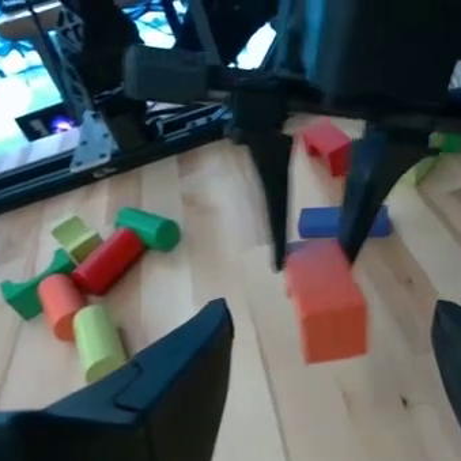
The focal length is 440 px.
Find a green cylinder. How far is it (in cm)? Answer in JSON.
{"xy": [158, 230], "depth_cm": 39.3}
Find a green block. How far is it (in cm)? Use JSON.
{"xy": [19, 291], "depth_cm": 37.2}
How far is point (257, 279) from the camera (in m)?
0.36
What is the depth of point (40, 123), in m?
1.84
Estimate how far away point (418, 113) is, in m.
0.20
